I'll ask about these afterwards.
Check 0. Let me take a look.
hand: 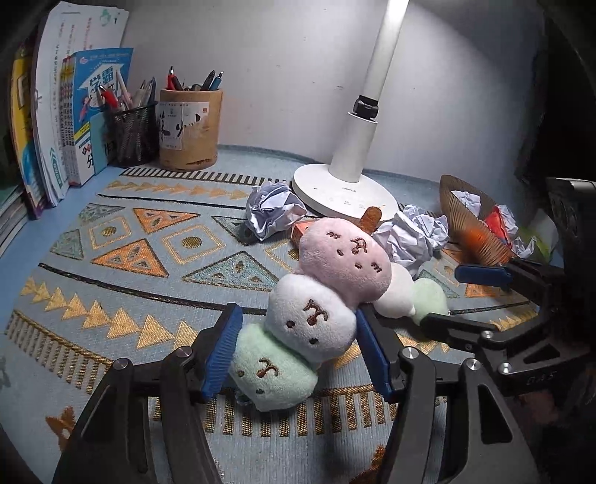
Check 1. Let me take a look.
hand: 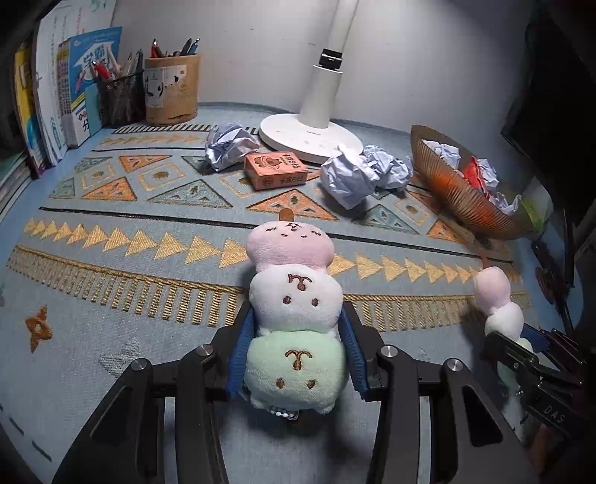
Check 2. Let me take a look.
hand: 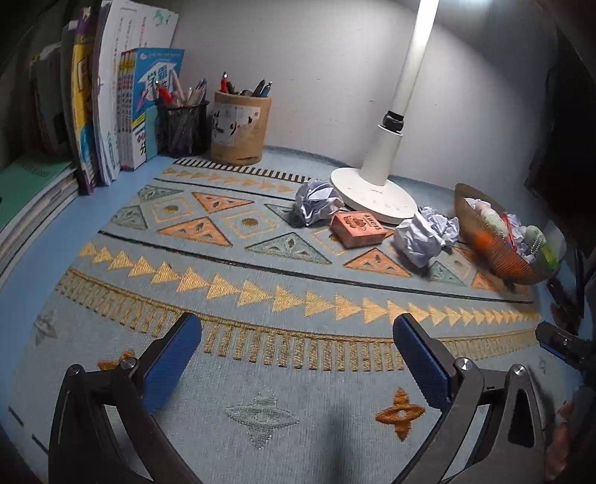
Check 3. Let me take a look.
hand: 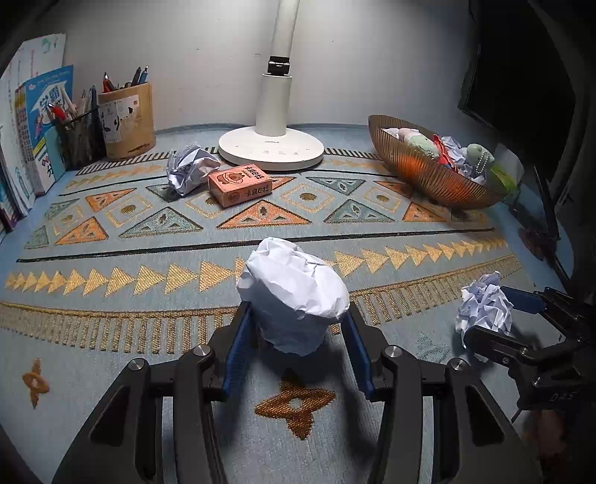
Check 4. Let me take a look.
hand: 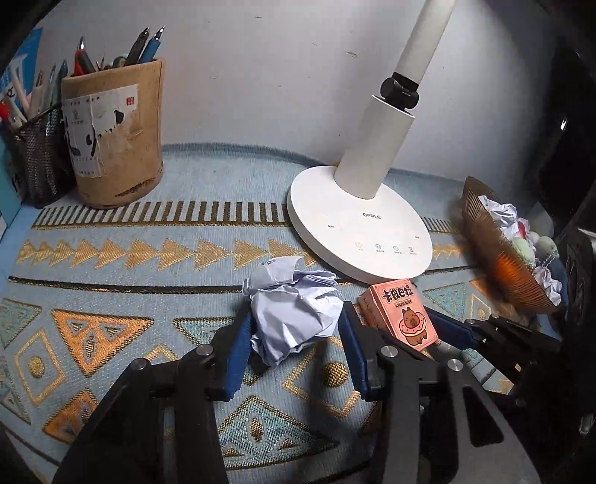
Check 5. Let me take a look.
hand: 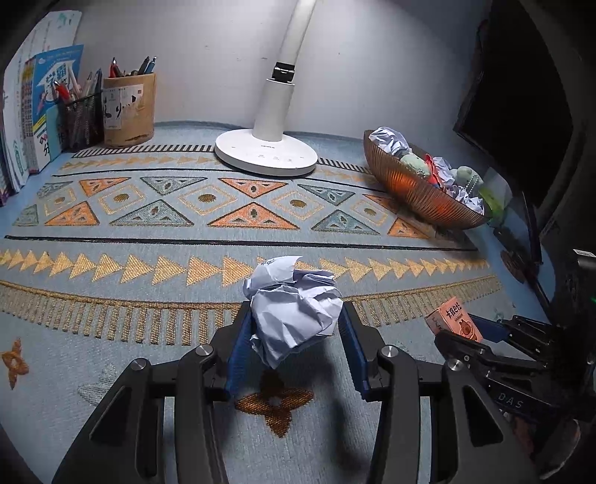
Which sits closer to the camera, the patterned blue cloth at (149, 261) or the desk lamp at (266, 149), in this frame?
the patterned blue cloth
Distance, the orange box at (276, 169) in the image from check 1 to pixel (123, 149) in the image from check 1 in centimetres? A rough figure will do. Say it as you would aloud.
twenty-four centimetres
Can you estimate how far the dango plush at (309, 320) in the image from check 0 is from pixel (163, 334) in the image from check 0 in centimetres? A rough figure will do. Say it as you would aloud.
ten centimetres
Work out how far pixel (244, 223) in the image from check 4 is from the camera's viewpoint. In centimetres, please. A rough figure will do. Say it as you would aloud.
eighteen centimetres
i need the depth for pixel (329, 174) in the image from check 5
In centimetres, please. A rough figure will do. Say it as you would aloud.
thirty-four centimetres
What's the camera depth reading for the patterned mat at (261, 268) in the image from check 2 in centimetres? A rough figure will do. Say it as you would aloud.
twenty-one centimetres
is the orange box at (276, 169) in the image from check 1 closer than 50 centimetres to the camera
yes
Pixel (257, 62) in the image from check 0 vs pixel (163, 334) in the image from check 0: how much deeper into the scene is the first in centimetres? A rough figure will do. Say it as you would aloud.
fourteen centimetres
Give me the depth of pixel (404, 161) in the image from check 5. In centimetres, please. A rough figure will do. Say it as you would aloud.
twenty-eight centimetres
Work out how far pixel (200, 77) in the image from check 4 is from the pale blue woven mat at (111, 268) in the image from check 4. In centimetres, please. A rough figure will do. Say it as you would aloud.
nineteen centimetres
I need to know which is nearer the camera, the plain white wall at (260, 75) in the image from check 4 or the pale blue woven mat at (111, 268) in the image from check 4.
the pale blue woven mat
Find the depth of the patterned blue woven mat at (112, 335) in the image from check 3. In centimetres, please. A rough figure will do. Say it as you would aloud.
eleven centimetres
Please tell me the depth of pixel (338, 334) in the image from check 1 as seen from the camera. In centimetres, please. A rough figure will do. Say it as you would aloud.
ten centimetres
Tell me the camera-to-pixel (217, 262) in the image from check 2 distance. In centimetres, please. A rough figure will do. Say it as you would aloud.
twenty centimetres
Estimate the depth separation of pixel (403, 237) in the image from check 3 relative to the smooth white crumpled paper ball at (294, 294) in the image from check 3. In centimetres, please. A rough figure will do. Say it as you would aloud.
thirteen centimetres
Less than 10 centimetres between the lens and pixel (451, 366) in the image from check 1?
yes
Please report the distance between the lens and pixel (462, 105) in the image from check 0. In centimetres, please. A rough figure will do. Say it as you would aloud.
thirty centimetres
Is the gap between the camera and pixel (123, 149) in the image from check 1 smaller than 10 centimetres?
no
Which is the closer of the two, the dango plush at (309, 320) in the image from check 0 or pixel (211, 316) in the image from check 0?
the dango plush at (309, 320) in the image from check 0
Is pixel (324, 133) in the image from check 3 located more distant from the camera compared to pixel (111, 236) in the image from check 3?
yes
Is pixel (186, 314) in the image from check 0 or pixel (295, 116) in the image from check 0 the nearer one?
pixel (186, 314) in the image from check 0
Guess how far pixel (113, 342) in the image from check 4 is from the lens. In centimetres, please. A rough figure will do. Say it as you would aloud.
nine centimetres
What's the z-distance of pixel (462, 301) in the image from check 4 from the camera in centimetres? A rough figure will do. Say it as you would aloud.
nineteen centimetres
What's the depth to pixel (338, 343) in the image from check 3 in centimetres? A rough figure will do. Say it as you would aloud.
fourteen centimetres
